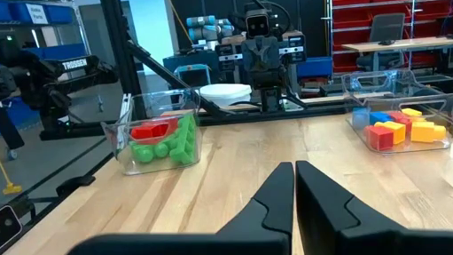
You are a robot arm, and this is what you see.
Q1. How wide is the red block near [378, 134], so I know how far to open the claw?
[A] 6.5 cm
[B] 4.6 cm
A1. B

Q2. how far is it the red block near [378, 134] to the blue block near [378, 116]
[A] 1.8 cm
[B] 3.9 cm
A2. B

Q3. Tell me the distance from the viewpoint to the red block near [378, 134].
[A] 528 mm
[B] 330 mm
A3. A

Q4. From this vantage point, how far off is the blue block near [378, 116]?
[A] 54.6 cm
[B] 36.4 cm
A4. A

